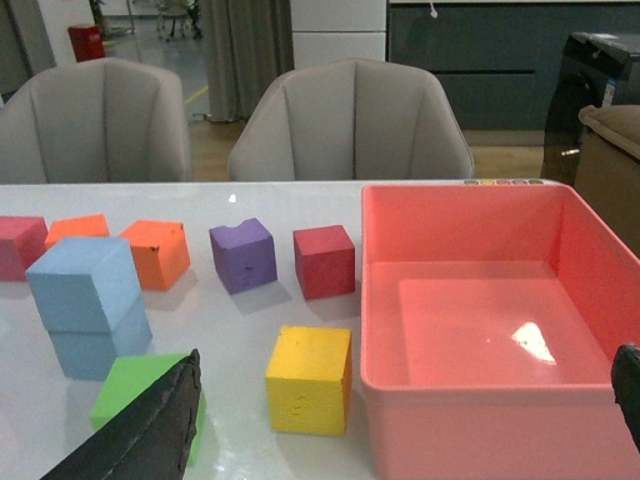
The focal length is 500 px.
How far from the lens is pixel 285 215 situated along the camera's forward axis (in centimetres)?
78.6

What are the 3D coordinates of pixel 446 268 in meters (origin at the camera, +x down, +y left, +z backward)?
(0.035, -0.160, -0.620)

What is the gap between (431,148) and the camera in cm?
101.4

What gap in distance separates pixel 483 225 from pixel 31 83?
1.002 meters

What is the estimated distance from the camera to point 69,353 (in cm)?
45.9

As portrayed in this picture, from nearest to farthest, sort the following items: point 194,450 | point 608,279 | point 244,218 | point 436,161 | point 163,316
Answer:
point 194,450, point 608,279, point 163,316, point 244,218, point 436,161

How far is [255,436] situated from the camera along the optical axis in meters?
0.410

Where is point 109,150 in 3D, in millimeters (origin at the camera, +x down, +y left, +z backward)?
(-189, 444, -1076)

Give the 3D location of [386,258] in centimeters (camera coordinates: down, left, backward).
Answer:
(2.3, -8.6, -63.8)

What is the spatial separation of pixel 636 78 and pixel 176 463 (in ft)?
6.738

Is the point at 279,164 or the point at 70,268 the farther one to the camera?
the point at 279,164

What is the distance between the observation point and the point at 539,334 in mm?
502

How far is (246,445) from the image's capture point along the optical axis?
0.403m

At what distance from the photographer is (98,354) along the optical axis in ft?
1.498

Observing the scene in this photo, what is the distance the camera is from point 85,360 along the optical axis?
1.515 feet

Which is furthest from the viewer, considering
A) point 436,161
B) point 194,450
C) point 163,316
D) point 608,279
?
point 436,161

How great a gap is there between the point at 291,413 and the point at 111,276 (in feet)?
0.648

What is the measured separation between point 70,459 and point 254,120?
991 millimetres

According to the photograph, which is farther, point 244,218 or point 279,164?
point 279,164

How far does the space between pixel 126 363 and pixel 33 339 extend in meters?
0.205

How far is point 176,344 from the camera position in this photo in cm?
51.8

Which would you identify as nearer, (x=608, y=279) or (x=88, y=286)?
(x=88, y=286)

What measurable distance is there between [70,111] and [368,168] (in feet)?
2.088
